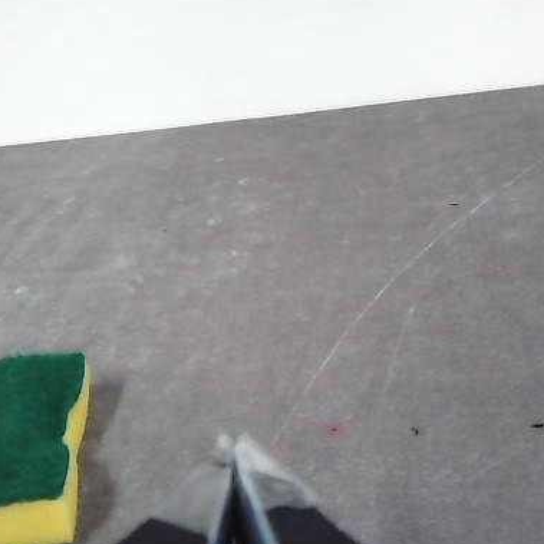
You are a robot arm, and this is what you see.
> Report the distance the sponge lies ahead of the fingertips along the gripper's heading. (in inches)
4.4 in
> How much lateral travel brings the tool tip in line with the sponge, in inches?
3.6 in to the left
